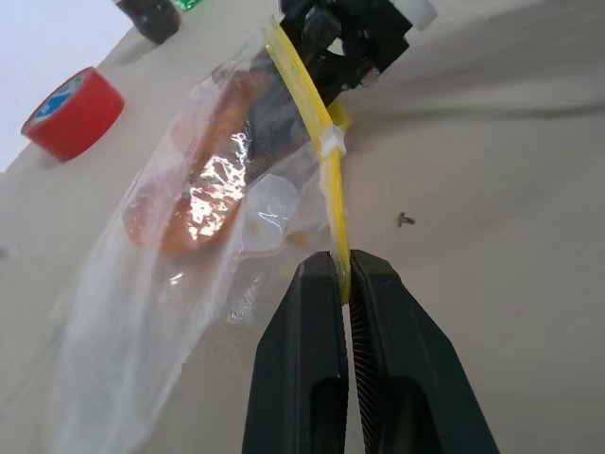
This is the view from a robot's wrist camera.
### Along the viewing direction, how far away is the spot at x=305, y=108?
13.3cm

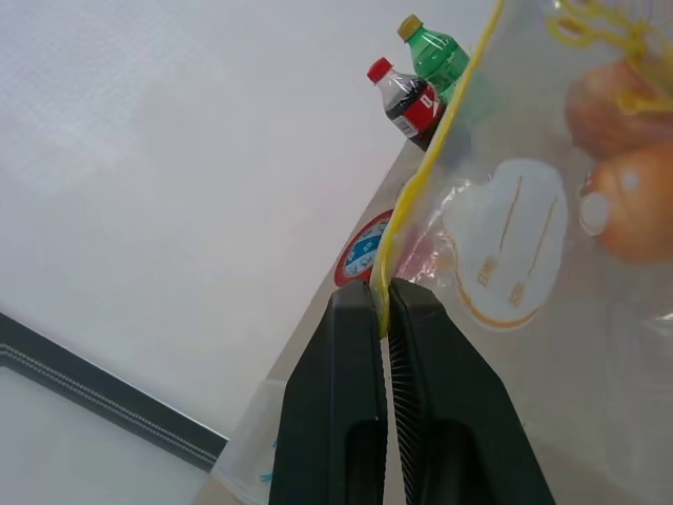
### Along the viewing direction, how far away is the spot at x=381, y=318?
9.2cm

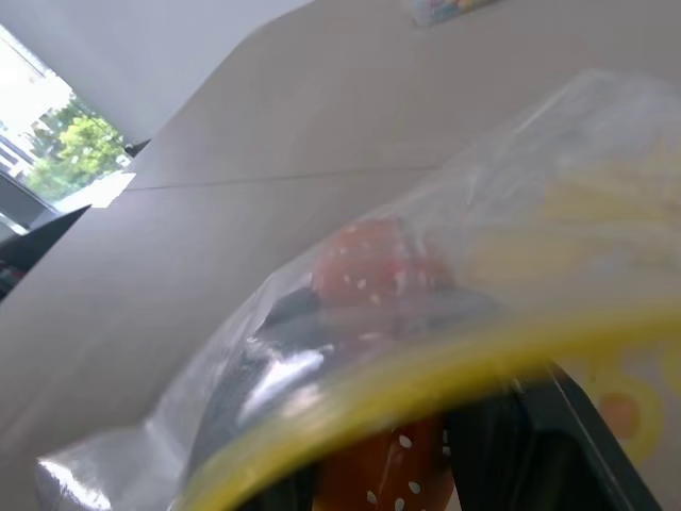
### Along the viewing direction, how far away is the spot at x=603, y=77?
19.3cm

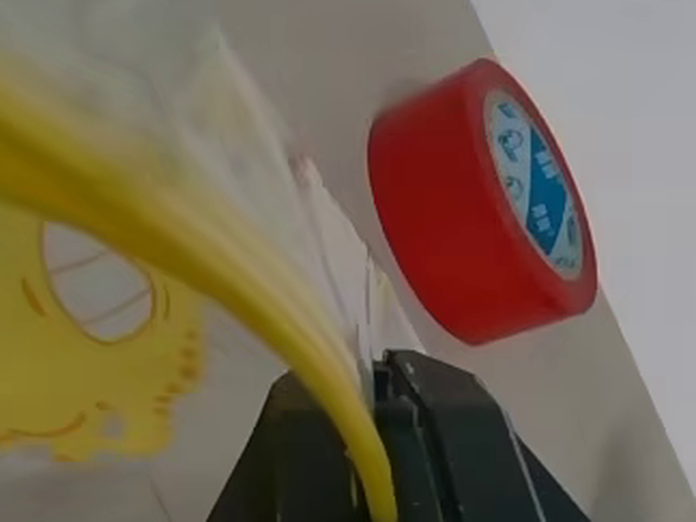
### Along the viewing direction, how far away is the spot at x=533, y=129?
37.2cm

